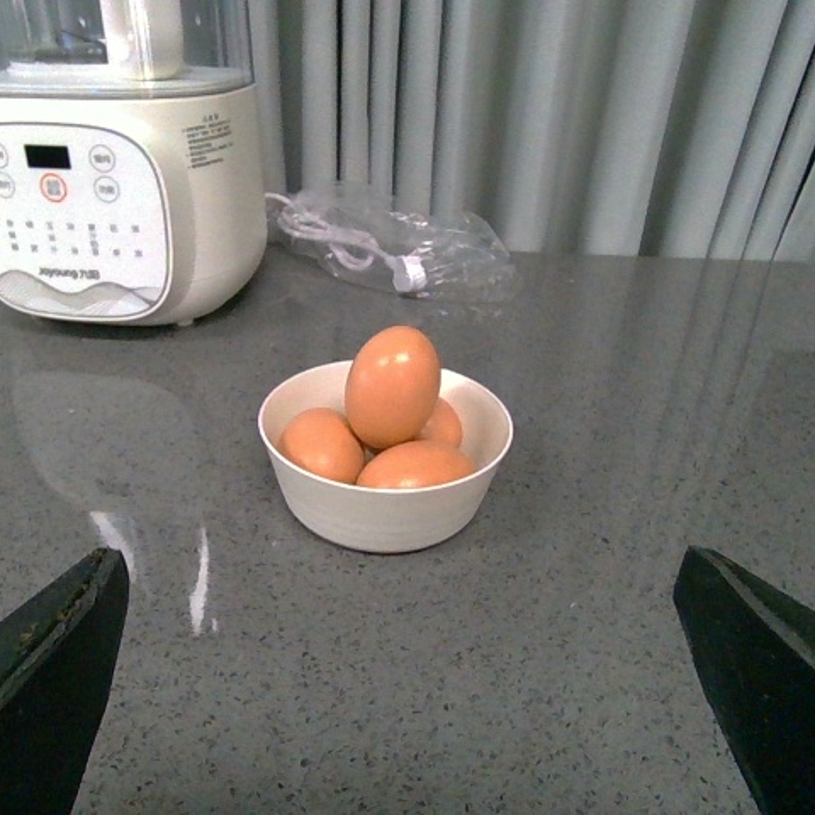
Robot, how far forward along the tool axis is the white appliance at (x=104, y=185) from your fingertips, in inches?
Approx. 14.7 in

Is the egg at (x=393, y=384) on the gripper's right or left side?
Right

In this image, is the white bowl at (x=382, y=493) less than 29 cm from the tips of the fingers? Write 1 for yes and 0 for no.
1

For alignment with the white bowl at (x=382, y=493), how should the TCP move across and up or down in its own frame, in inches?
Right: 0.4 in, down: 3.7 in

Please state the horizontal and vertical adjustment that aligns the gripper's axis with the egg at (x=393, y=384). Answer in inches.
Right: 0.7 in, down: 2.7 in

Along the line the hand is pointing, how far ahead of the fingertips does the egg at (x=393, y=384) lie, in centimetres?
Approx. 19.2 cm

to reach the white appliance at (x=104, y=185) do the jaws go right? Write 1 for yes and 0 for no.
0

